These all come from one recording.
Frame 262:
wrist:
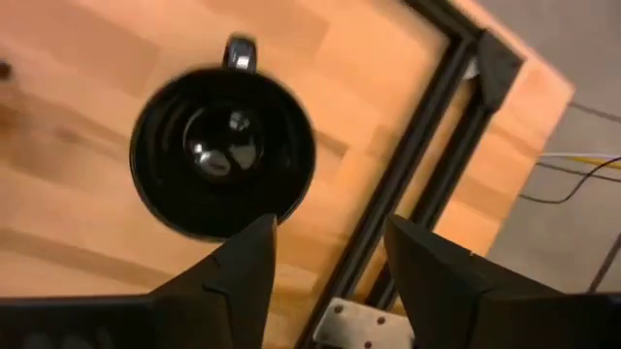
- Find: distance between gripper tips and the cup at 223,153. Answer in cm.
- 16.0 centimeters
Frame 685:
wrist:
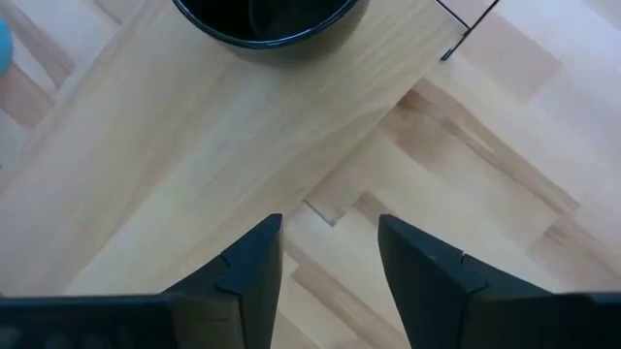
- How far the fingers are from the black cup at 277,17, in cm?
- 18.1 centimeters
